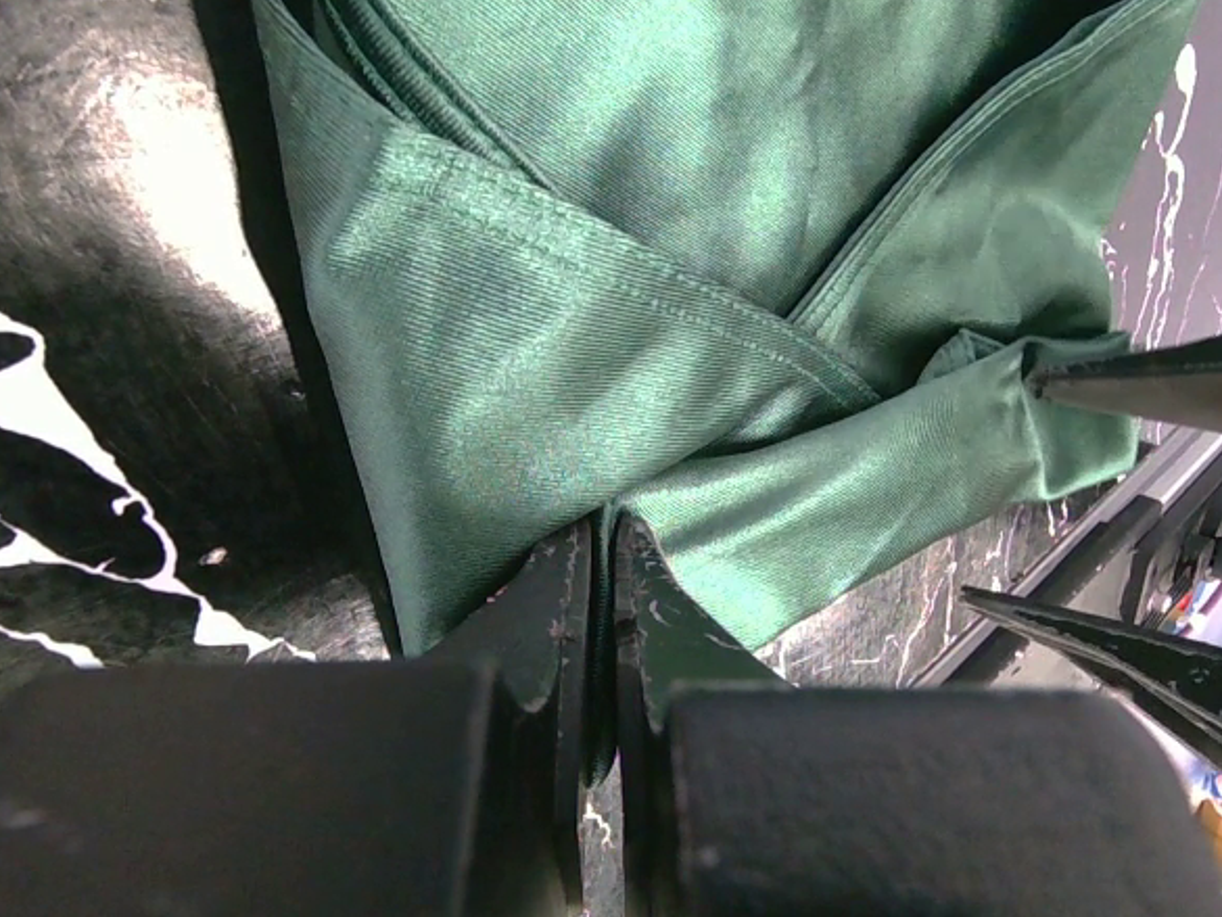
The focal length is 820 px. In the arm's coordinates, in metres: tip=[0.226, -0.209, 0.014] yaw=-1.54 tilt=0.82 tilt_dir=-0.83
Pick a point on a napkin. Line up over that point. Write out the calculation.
Napkin: pixel (636, 170)
Going straight down, the gripper lands at: (578, 514)
Gap right in the picture ≈ 0.013 m
Gap up in the picture ≈ 0.063 m
Picture right, in the arm's axes = (cos(yaw), sin(yaw)) = (cos(-1.54), sin(-1.54)) = (0.031, -1.000)
Picture up, in the arm's axes = (-sin(yaw), cos(yaw)) = (1.000, 0.031)
Move = gap right × picture right + gap up × picture up = 0.013 × (0.031, -1.000) + 0.063 × (1.000, 0.031) = (0.063, -0.011) m
New position = tip + move = (0.226, -0.209) + (0.063, -0.011) = (0.289, -0.220) m
Length of the move = √(0.063² + (-0.011)²) = 0.064 m
Lined up already (within 0.02 m)? 0.064 ≥ 0.02, so no
